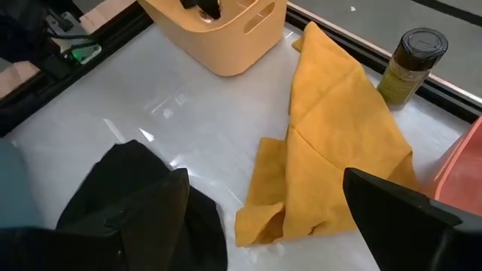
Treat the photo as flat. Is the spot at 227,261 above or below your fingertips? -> Below
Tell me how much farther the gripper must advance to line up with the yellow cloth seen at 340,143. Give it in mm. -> About 175mm
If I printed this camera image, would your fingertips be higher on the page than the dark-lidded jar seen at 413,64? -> No
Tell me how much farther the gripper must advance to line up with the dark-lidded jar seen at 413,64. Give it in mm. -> About 175mm
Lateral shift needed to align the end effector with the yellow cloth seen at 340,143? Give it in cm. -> 10.3cm to the right
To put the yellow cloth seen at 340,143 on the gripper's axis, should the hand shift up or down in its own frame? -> Down
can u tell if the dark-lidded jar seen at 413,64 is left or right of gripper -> Right
